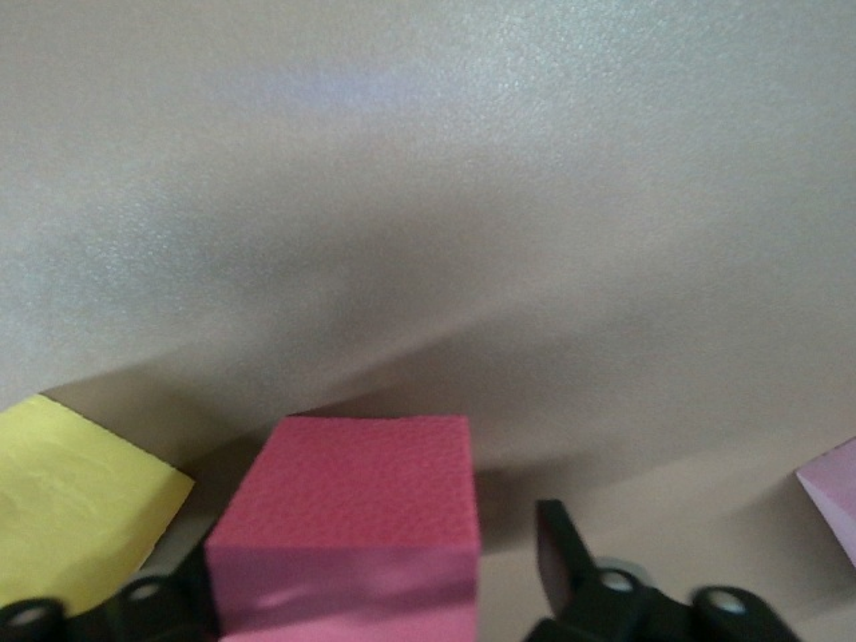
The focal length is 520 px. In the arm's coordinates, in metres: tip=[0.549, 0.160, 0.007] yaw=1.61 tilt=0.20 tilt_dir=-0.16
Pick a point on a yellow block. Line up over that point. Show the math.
Yellow block: pixel (87, 500)
Where the gripper would land: (400, 487)
Offset right in the picture ≈ -0.090 m
Offset up in the picture ≈ 0.013 m, after correcting for the viewing angle (in raw pixels, the point is below the landing spot)
Picture right, in the arm's axes = (cos(yaw), sin(yaw)) = (cos(1.61), sin(1.61)) = (-0.039, 0.999)
Picture up, in the arm's axes = (-sin(yaw), cos(yaw)) = (-0.999, -0.039)
Move = offset right × picture right + offset up × picture up = -0.090 × (-0.039, 0.999) + 0.013 × (-0.999, -0.039) = (-0.009, -0.090) m
New position = tip + move = (0.549, 0.160) + (-0.009, -0.090) = (0.540, 0.070) m
Length of the move = √((-0.009)² + (-0.090)²) = 0.090 m
Lined up before the move (within 0.02 m)? 0.090 ≥ 0.02, so no
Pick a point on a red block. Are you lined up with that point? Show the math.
Red block: pixel (343, 541)
Where the gripper would land: (400, 487)
Offset right in the picture ≈ -0.007 m
Offset up in the picture ≈ 0.026 m, after correcting for the viewing angle (in raw pixels, the point is below the landing spot)
Picture right, in the arm's axes = (cos(yaw), sin(yaw)) = (cos(1.61), sin(1.61)) = (-0.039, 0.999)
Picture up, in the arm's axes = (-sin(yaw), cos(yaw)) = (-0.999, -0.039)
Move = offset right × picture right + offset up × picture up = -0.007 × (-0.039, 0.999) + 0.026 × (-0.999, -0.039) = (-0.026, -0.008) m
New position = tip + move = (0.549, 0.160) + (-0.026, -0.008) = (0.523, 0.152) m
Length of the move = √((-0.026)² + (-0.008)²) = 0.027 m
Lined up (within 0.02 m)? 0.027 ≥ 0.02, so no
